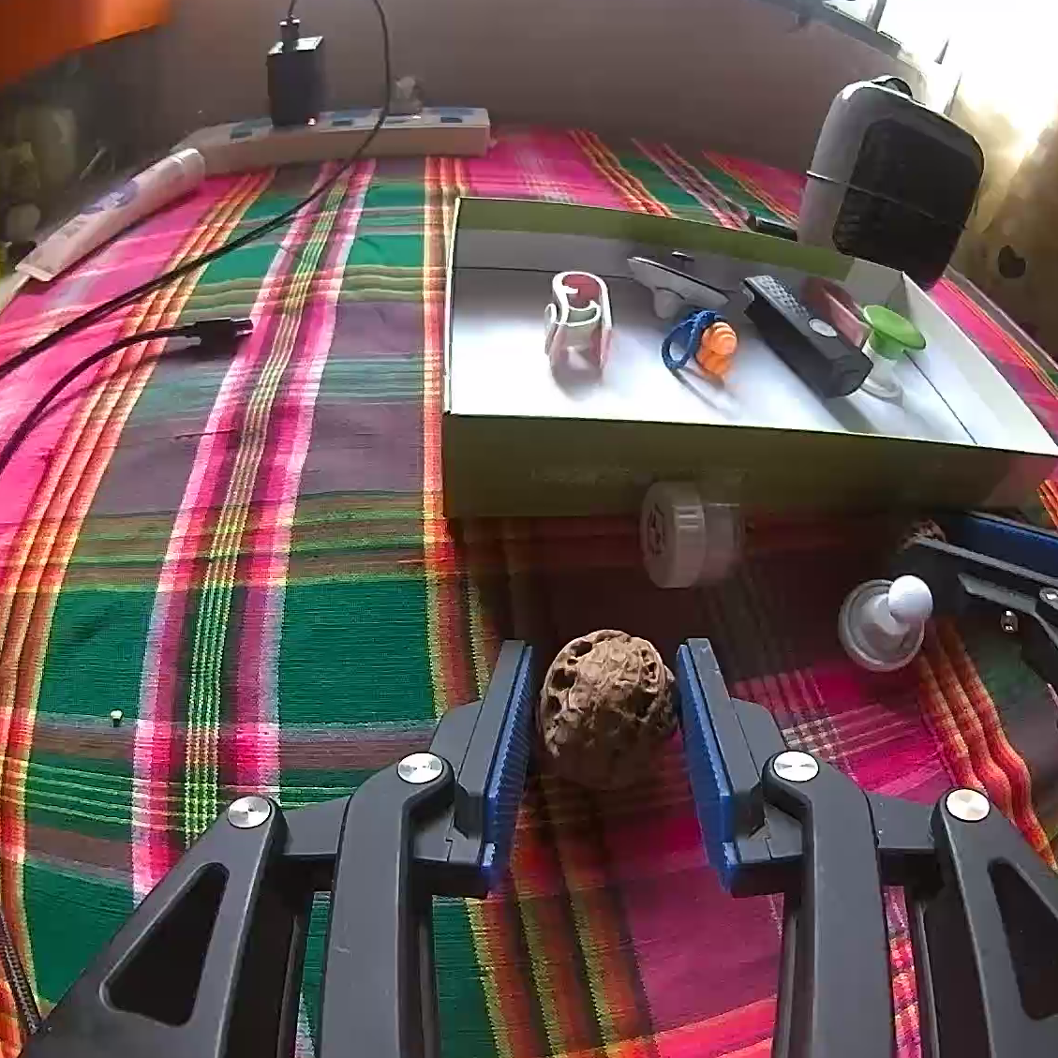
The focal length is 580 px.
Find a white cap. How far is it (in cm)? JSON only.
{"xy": [685, 530], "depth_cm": 13.3}
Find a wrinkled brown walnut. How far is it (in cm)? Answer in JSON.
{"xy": [605, 708], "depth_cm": 10.0}
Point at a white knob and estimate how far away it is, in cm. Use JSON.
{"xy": [886, 615], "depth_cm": 13.8}
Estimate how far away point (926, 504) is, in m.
0.19
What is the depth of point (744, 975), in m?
0.09
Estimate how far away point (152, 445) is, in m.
0.14
